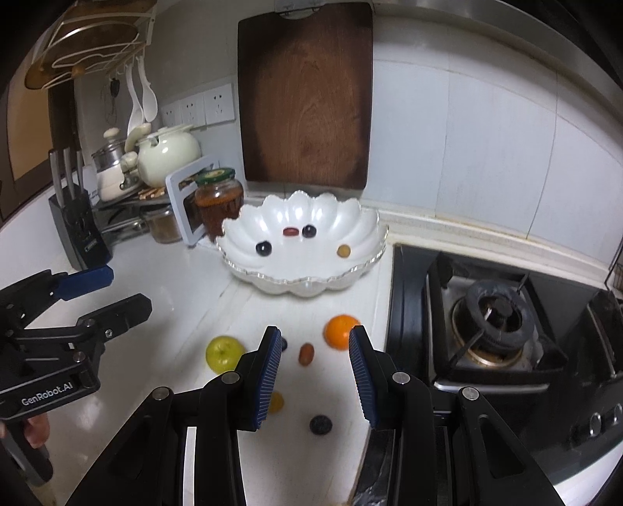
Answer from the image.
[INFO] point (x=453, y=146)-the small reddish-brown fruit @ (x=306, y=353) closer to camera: The small reddish-brown fruit @ (x=306, y=353)
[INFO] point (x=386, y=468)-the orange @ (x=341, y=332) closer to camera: Point (x=386, y=468)
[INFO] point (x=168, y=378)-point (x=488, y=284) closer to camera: Point (x=168, y=378)
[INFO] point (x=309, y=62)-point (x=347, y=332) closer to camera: Point (x=347, y=332)
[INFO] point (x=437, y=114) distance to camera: 33.3 cm
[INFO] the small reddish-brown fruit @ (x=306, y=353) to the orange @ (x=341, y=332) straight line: 4.9 cm
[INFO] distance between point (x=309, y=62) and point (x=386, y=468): 58.6 cm
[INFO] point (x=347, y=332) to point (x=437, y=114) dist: 40.9 cm
